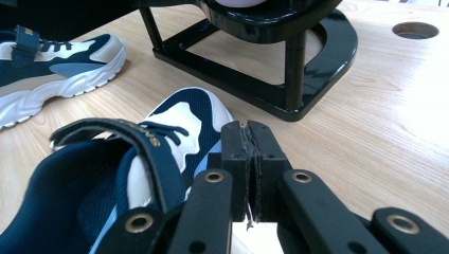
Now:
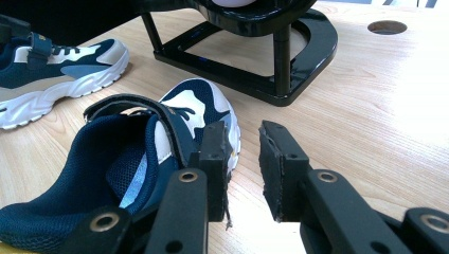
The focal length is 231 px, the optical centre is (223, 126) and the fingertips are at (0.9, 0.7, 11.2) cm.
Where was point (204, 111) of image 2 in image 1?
[200, 131]
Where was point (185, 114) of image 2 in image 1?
[176, 137]
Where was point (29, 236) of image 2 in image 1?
out of view
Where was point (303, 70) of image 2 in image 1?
[317, 79]
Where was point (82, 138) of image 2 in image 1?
[43, 171]
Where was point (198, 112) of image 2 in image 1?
[192, 133]
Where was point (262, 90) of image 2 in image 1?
[269, 101]
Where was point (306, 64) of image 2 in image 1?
[321, 71]
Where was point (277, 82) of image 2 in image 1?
[288, 93]
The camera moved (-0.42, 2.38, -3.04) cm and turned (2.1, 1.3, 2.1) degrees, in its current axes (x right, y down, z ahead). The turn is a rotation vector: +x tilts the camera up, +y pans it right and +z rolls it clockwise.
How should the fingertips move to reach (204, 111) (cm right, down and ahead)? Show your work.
Same point in image 1: (200, 131)
Lens distortion: small
With the camera's turn undone = (200, 131) rotated by (-2.1, -1.3, -2.1) degrees = (195, 140)
Shift in y = 140 - 111 = 29 px
Pixels from centre = 140 - 126 = 14 px
Depth = (focal length * move down - pixels from centre * move ahead) / shift = (231 * 2.38 - 14 * (-3.04)) / 29 = (549.78 - (-42.56)) / 29 = 592.34 / 29 = 20.4 cm
Right of the camera = (x - centre x) * depth / focal length = (204 - 223) * 20.4 / 231 = -1.7 cm
Down from the camera = (y - centre y) * depth / focal length = (111 - 126) * 20.4 / 231 = -1.3 cm
Offset = (right, down, depth) - fingertips = (-1.7, -1.3, 20.4) - (0.9, 0.7, 11.2) = (-2.6, -2.0, 9.2) cm
Between the fingers? no
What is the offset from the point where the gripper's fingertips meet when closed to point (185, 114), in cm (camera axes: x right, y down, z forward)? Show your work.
Same point in image 1: (176, 137)
Lens distortion: small
With the camera's turn undone = (176, 137) rotated by (-2.1, -1.3, -2.1) degrees = (171, 147)
Shift in y = 147 - 114 = 33 px
Pixels from centre = 147 - 126 = 21 px
Depth = (focal length * move down - pixels from centre * move ahead) / shift = (231 * 2.38 - 21 * (-3.04)) / 33 = (549.78 - (-63.84)) / 33 = 613.62 / 33 = 18.6 cm
Right of the camera = (x - centre x) * depth / focal length = (185 - 223) * 18.6 / 231 = -3.1 cm
Down from the camera = (y - centre y) * depth / focal length = (114 - 126) * 18.6 / 231 = -1.0 cm
Offset = (right, down, depth) - fingertips = (-3.1, -1.0, 18.6) - (0.9, 0.7, 11.2) = (-4.0, -1.7, 7.4) cm
Between the fingers? no
